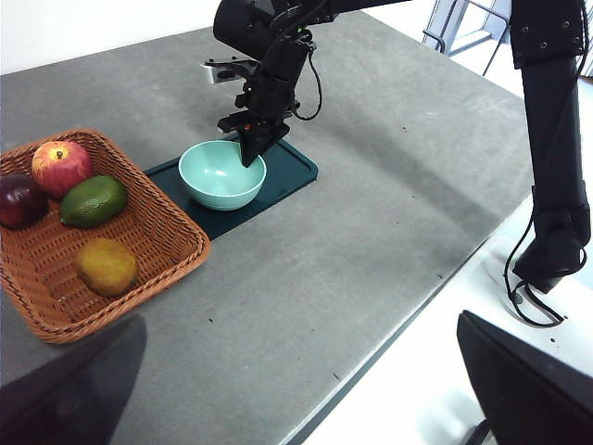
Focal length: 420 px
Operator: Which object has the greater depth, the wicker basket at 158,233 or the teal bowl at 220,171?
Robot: The teal bowl.
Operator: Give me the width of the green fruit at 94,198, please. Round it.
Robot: 0.05 meters.
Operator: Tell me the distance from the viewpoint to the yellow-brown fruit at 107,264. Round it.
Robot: 0.46 meters.
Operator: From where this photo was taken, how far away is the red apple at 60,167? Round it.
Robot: 0.52 meters.
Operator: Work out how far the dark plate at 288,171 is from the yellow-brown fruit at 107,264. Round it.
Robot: 0.33 meters.
